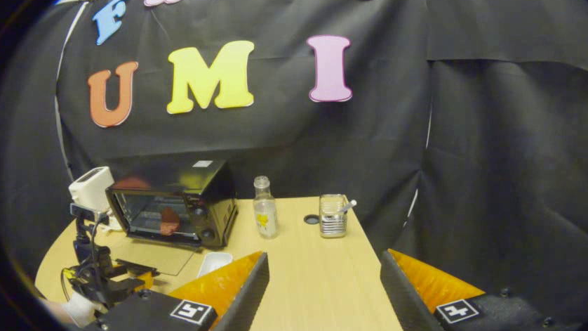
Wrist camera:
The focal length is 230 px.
range offset point column 407, row 221 behind point column 464, row 112: 0.393 m.
point column 468, row 152 → point column 411, row 12 length: 0.746 m.
measured depth of point column 468, row 152: 0.634 m.
distance from camera to point column 381, row 235: 1.043 m.
point column 439, row 233 camera distance: 0.794 m.
point column 411, row 12 depth: 0.680 m.
